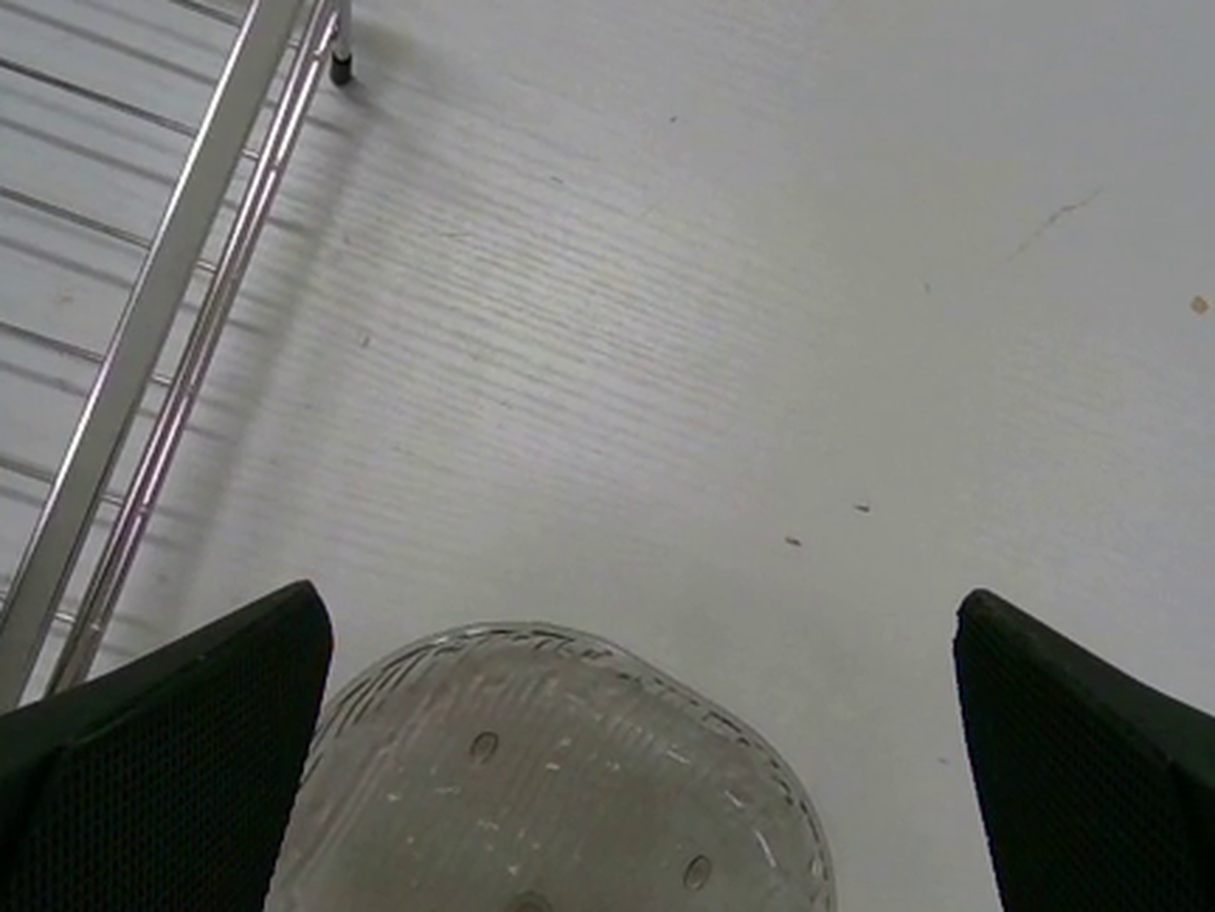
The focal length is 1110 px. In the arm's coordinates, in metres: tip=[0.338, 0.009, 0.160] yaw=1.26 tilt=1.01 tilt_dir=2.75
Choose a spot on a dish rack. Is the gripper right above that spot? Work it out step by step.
Dish rack: at (63, 32)
Where the gripper would land: (591, 620)
Error right in the picture ≈ -0.145 m
Error up in the picture ≈ 0.154 m
Picture right, in the arm's axes = (cos(yaw), sin(yaw)) = (cos(1.26), sin(1.26)) = (0.306, 0.952)
Picture up, in the arm's axes = (-sin(yaw), cos(yaw)) = (-0.952, 0.306)
Move = error right * picture right + error up * picture up = -0.145 * (0.306, 0.952) + 0.154 * (-0.952, 0.306) = (-0.191, -0.091) m
New position = tip + move = (0.338, 0.009) + (-0.191, -0.091) = (0.147, -0.082) m
Length of the move = sqrt((-0.191)^2 + (-0.091)^2) = 0.212 m
Lined up (within 0.02 m)? 0.212 >= 0.02, so no
